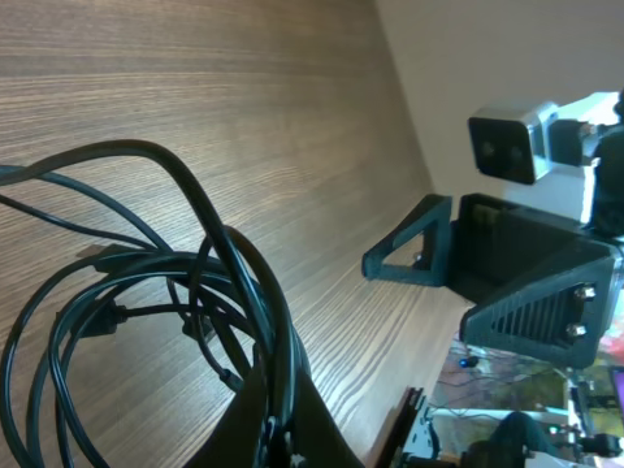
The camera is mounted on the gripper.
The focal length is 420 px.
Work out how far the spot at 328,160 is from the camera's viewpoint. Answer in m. Roughly 0.564 meters from the viewpoint.
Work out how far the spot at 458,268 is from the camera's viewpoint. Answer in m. Roughly 0.299 meters from the viewpoint.
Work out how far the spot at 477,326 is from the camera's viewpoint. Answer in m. Roughly 0.205 meters from the viewpoint.
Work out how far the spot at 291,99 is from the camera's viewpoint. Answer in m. Roughly 0.520 meters from the viewpoint.
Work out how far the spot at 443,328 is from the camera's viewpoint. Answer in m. Roughly 0.812 meters from the viewpoint.
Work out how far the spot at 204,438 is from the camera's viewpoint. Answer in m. Roughly 0.323 meters from the viewpoint.
